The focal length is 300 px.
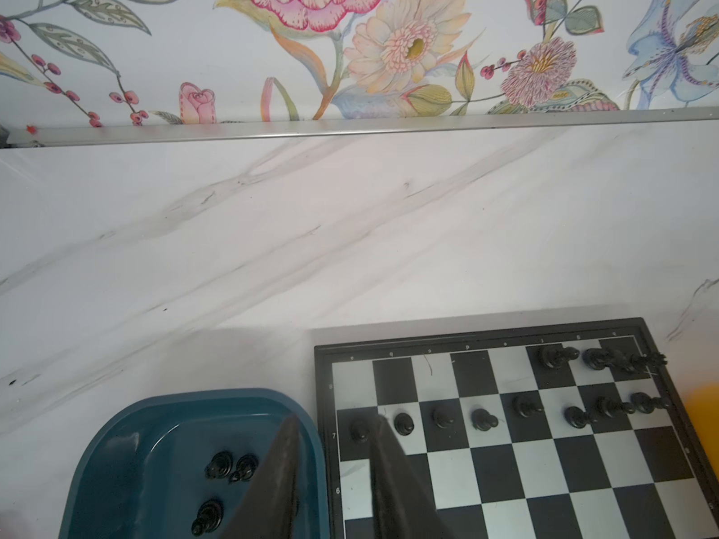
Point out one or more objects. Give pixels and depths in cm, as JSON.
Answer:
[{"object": "teal bin", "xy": [197, 397], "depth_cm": 20.8}, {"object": "board", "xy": [514, 471], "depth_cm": 25.7}]

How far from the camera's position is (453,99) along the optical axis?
42.9cm

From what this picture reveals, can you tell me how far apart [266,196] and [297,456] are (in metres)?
0.31

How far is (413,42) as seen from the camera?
14.02 inches

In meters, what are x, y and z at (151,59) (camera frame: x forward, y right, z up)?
(0.323, -0.239, 0.225)

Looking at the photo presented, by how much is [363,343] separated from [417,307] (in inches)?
2.90

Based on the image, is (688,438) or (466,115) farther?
(466,115)

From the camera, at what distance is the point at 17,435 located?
24.1 centimetres

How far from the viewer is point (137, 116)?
38.0cm

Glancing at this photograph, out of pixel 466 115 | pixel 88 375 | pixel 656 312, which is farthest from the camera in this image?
pixel 466 115

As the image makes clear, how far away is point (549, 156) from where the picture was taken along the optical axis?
16.08 inches

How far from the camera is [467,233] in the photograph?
14.02 inches

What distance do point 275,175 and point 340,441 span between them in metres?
0.28

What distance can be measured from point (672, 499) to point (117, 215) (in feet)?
1.87

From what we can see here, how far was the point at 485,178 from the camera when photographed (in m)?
0.39

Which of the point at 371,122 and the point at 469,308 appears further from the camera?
the point at 371,122

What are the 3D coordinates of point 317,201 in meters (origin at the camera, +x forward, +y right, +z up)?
(0.354, -0.051, 0.076)

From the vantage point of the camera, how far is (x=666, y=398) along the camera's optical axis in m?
0.28
